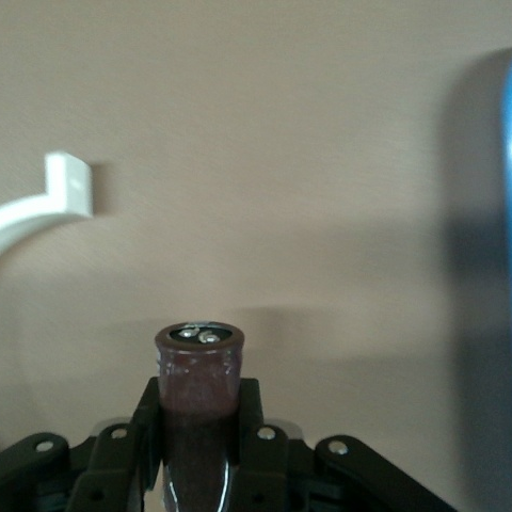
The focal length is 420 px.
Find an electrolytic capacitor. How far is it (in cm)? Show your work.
Pixel: (200, 352)
Endpoints: (163, 417), (236, 417)
Span in pixels = 236 - 163 = 73 px
True span: about 2.3 cm
Distance from the camera = focal length * true span / span in pixels = 420 * 2.3 / 73 = 13.2 cm
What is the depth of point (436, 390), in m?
0.194
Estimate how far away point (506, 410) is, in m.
0.192
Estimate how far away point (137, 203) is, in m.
0.197
